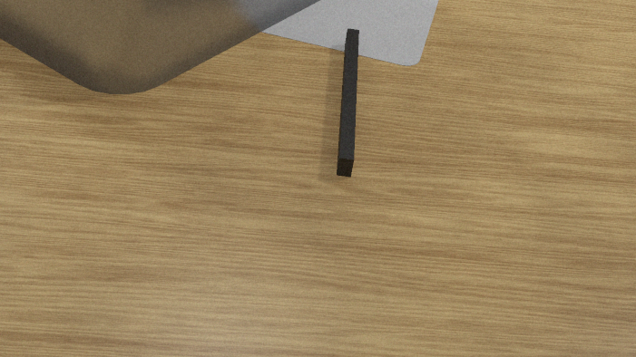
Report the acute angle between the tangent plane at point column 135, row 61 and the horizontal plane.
90°
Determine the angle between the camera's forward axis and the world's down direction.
51°
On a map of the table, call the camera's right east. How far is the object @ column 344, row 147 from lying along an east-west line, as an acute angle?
87°
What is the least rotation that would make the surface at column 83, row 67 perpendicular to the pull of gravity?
90°
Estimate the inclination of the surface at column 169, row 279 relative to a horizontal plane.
0°
